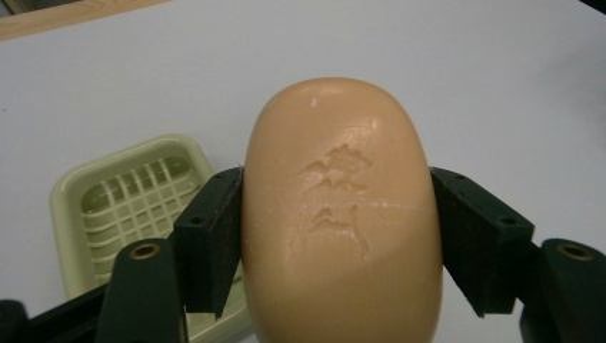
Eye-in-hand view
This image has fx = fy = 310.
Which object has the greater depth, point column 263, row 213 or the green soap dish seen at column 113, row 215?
the green soap dish seen at column 113, row 215
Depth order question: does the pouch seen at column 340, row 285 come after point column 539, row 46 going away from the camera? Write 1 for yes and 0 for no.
no pouch in view
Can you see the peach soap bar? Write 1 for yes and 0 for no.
1
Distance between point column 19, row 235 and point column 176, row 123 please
11.9 cm
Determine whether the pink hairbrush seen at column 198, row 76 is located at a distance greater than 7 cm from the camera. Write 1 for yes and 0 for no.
not in view
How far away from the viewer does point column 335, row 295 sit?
6.9 cm
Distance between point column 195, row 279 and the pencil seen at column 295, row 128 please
not in the image
